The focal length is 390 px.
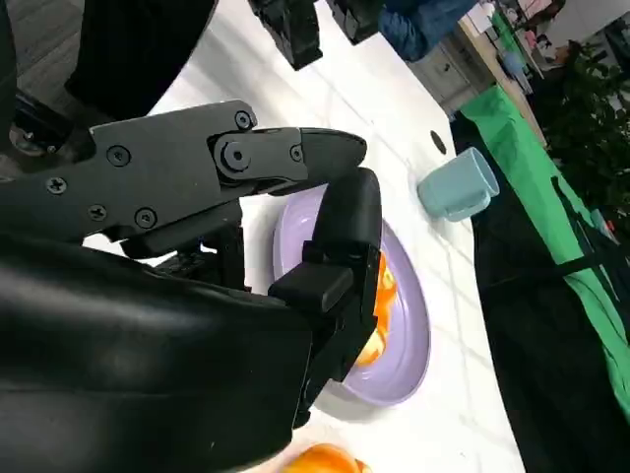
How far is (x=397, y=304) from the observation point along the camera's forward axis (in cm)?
38.9

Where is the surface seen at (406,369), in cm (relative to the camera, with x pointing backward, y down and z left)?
(-33.4, 11.8, -7.9)

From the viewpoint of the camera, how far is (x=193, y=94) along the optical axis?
1.047 feet

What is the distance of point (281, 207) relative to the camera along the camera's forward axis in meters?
0.338

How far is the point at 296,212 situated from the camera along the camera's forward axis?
1.083 feet

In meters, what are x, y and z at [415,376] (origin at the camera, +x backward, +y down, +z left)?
(-0.324, 0.121, -0.085)

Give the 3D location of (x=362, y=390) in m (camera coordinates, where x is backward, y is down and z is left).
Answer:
(-0.279, 0.114, -0.035)

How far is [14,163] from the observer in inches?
31.97

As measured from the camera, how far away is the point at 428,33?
0.981 m

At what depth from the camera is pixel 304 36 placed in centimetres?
27.6

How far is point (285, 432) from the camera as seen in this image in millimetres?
71

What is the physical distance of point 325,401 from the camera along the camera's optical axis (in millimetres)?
270
